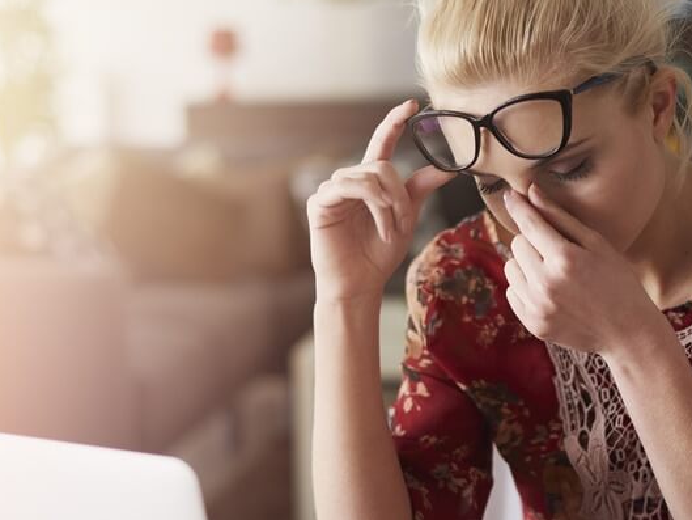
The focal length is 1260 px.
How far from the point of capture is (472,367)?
3.83 feet

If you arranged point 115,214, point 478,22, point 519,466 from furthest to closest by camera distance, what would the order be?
point 115,214, point 519,466, point 478,22

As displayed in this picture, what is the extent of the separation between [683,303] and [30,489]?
24.8 inches

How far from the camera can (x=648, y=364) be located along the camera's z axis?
940mm

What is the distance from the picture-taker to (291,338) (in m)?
3.94

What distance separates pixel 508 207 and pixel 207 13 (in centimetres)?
554

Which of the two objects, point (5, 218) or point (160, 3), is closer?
point (5, 218)

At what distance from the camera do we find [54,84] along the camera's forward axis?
512 cm

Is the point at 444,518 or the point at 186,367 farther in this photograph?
the point at 186,367

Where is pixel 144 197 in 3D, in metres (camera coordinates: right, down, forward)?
(-0.60, -0.19, 3.86)

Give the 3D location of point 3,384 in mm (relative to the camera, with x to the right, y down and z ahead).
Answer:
(-590, 215, 2243)

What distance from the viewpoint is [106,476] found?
29.2 inches

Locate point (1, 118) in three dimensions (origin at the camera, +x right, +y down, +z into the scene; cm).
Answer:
(-126, -52, 477)

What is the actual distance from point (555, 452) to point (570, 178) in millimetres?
326

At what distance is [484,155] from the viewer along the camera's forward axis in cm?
98

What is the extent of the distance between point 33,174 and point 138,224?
483mm

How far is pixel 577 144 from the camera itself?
0.97 metres

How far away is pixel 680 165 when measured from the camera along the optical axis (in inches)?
45.2

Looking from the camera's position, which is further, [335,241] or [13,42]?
[13,42]

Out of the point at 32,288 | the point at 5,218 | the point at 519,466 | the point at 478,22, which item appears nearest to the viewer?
the point at 478,22

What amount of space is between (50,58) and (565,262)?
14.9 feet

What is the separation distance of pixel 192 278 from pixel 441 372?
9.36ft

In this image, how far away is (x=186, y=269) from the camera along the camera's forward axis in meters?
3.95
